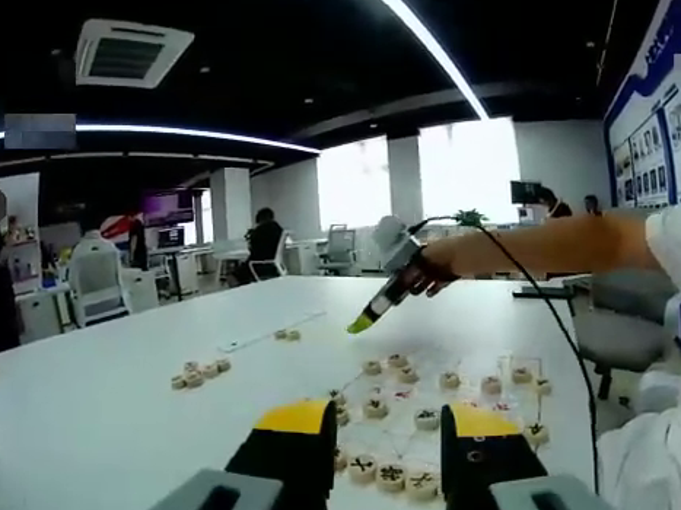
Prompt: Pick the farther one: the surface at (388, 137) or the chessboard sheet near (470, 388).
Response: The surface at (388, 137).

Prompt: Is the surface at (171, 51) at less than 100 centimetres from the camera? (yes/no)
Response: no

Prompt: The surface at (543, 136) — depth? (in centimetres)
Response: 385.0 centimetres.

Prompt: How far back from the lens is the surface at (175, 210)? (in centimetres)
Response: It's roughly 306.8 centimetres from the lens.

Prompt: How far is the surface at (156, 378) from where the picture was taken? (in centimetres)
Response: Roughly 43.0 centimetres.

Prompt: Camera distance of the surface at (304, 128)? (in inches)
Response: 201.9 inches, roughly.

